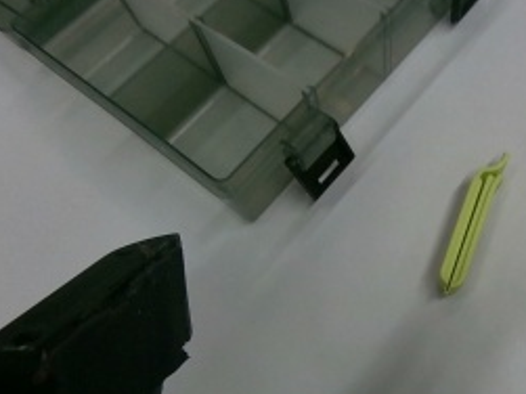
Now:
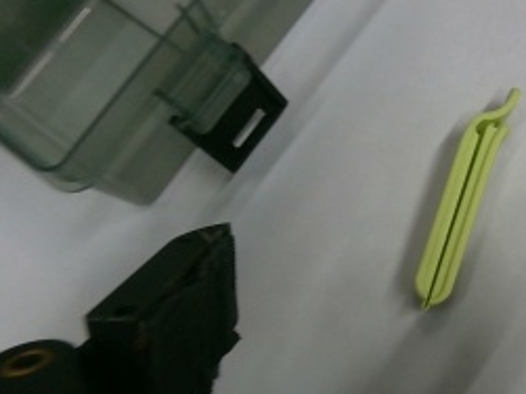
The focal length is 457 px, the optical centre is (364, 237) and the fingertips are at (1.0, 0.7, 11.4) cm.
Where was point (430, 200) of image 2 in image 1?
[450, 223]
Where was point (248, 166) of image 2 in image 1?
[324, 198]
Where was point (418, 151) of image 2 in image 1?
[440, 193]
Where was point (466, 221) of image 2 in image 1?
[474, 234]
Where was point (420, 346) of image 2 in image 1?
[439, 326]
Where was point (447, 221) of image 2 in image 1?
[461, 233]
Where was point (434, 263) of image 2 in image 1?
[453, 260]
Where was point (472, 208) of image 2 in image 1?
[478, 226]
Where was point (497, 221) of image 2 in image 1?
[496, 240]
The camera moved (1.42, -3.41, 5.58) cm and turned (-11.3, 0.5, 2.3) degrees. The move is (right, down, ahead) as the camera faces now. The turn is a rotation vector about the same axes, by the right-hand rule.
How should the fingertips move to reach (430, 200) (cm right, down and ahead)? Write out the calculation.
Match in image 1: (450, 223)
Lens distortion: small
With the camera's turn undone = (450, 223) rotated by (11.3, -0.5, -2.3) degrees = (446, 128)
Shift in y = 128 - 200 = -72 px
Pixels from centre = 128 - 237 = -109 px
Depth = (focal length × move down - pixels from centre × move ahead) / shift = (457 × (-3.41) - (-109) × 5.58) / (-72) = (-1558.37 - (-608.22)) / (-72) = -950.15 / (-72) = 13.2 cm
Right of the camera = (x - centre x) × depth / focal length = (430 - 364) × 13.2 / 457 = 1.9 cm
Down from the camera = (y - centre y) × depth / focal length = (200 - 237) × 13.2 / 457 = -1.1 cm
Offset = (right, down, depth) - fingertips = (1.9, -1.1, 13.2) - (1.0, 0.7, 11.4) = (0.9, -1.8, 1.8) cm
Would closing now pinch that exact spot? no
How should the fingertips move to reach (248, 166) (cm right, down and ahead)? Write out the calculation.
Match in image 1: (324, 198)
Lens distortion: small
With the camera's turn undone = (324, 198) rotated by (11.3, -0.5, -2.3) degrees = (315, 106)
Shift in x = 315 - 248 = 67 px
Pixels from centre = 315 - 364 = -49 px
Depth = (focal length × move right - pixels from centre × move ahead) / shift = (457 × 1.42 - (-49) × 5.58) / 67 = (648.94 - (-273.42)) / 67 = 922.36 / 67 = 13.8 cm
Right of the camera = (x - centre x) × depth / focal length = (248 - 364) × 13.8 / 457 = -3.5 cm
Down from the camera = (y - centre y) × depth / focal length = (166 - 237) × 13.8 / 457 = -2.1 cm
Offset = (right, down, depth) - fingertips = (-3.5, -2.1, 13.8) - (1.0, 0.7, 11.4) = (-4.5, -2.8, 2.4) cm
Would closing now pinch that exact spot? no
